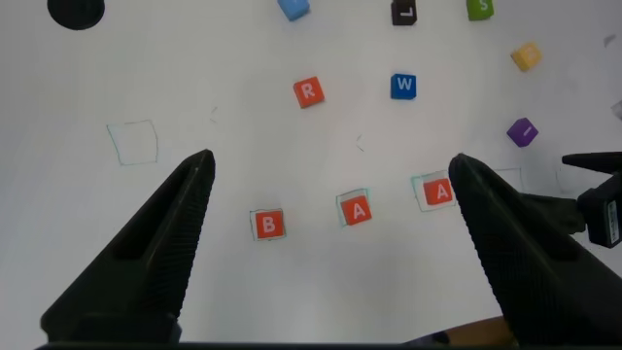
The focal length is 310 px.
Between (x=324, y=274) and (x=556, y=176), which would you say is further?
(x=556, y=176)

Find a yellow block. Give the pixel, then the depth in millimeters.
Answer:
[527, 55], 448 millimeters

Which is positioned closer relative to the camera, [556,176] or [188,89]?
[188,89]

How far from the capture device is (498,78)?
17.90 inches

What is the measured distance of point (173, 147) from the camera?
0.369 m

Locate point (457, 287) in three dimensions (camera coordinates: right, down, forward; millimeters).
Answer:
(205, 153, 421)

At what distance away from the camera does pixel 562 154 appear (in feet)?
1.533

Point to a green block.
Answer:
[479, 8]

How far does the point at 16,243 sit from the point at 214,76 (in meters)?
0.283

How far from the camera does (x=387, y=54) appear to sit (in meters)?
0.425

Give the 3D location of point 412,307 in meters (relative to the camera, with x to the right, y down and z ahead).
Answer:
(0.140, 0.174, 0.407)

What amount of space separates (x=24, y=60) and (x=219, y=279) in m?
0.329

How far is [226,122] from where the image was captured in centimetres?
38.2

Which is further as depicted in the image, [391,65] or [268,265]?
[391,65]

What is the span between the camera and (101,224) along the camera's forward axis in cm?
35.0

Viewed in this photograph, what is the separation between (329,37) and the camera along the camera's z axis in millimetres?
412

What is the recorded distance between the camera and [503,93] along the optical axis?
455 millimetres

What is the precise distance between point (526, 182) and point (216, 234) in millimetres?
438

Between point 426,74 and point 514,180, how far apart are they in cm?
20.0
